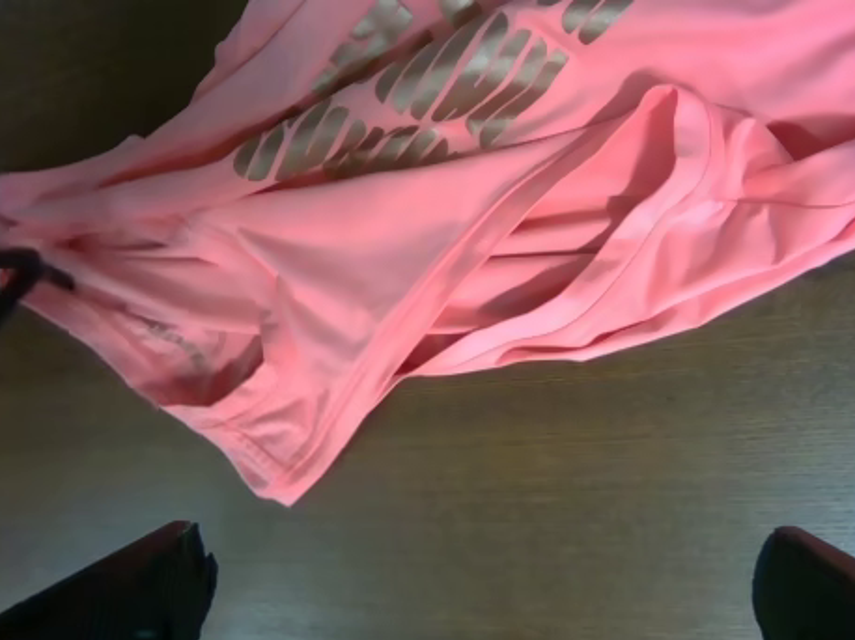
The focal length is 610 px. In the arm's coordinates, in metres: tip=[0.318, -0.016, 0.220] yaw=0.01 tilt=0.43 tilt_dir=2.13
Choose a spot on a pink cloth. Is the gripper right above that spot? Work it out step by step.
Pink cloth: at (572, 168)
Spot straight below the gripper: (588, 374)
Offset right in the picture ≈ -0.008 m
Offset up in the picture ≈ 0.103 m
Picture right, in the arm's axes = (cos(yaw), sin(yaw)) = (cos(0.01), sin(0.01)) = (1.000, 0.010)
Picture up, in the arm's axes = (-sin(yaw), cos(yaw)) = (-0.010, 1.000)
Move = offset right × picture right + offset up × picture up = -0.008 × (1.000, 0.010) + 0.103 × (-0.010, 1.000) = (-0.009, 0.103) m
New position = tip + move = (0.318, -0.016) + (-0.009, 0.103) = (0.309, 0.087) m
Distance to move = √((-0.009)² + 0.103²) = 0.103 m
Lined up (within 0.02 m)? 0.103 ≥ 0.02, so no
